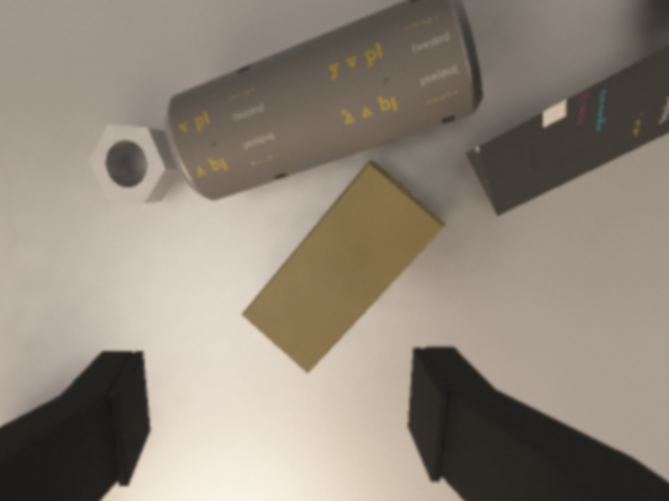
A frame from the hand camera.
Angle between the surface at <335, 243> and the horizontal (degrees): 0
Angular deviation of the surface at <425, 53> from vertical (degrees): 87
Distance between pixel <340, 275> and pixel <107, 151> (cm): 14
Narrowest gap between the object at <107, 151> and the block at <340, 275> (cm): 8
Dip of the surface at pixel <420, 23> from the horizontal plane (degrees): 24
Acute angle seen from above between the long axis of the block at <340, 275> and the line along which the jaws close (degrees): 50
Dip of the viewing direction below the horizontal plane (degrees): 78
